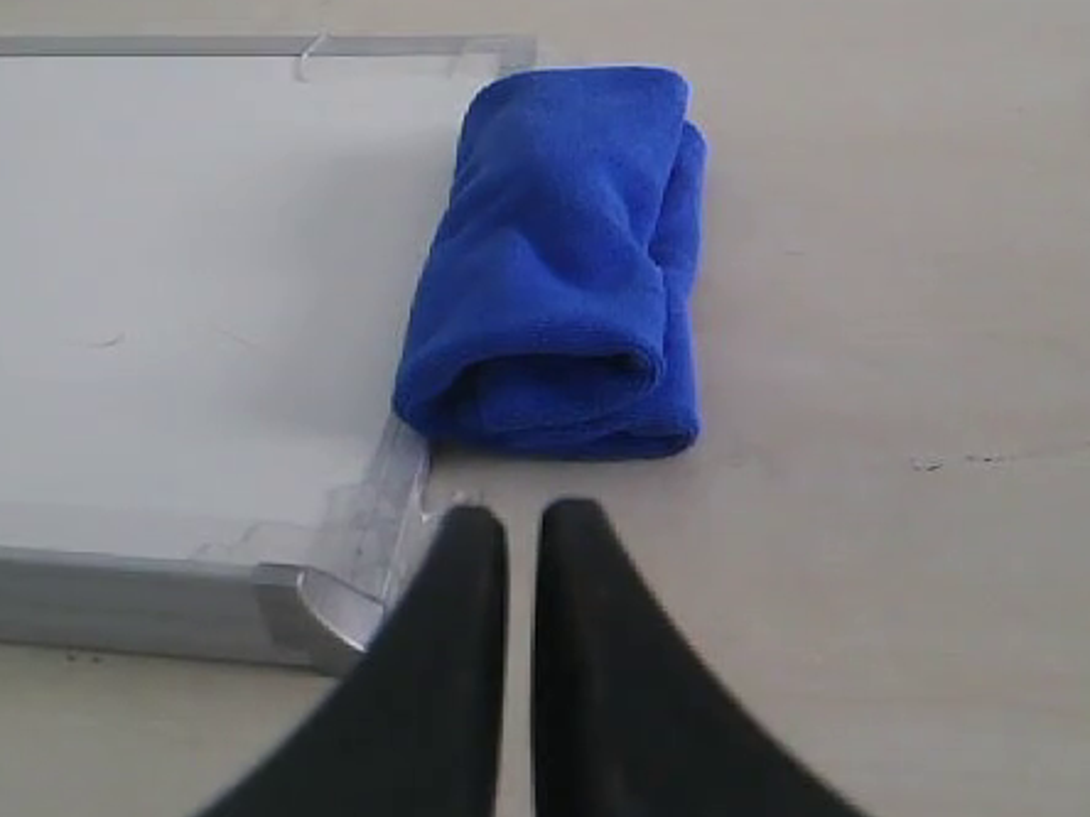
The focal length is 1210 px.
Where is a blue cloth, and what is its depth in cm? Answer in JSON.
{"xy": [548, 342], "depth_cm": 32.3}
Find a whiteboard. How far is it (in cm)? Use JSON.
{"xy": [79, 293], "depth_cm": 41.7}
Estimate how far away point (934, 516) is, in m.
0.32
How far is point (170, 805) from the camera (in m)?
0.28
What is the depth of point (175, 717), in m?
0.29
